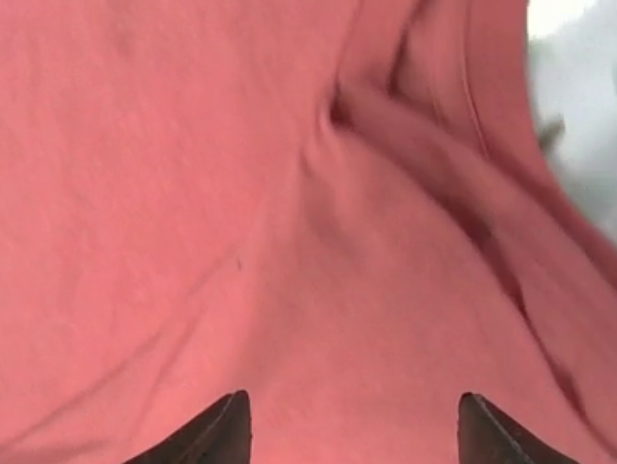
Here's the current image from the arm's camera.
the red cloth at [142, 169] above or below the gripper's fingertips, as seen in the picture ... above
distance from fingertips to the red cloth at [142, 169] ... 14 cm
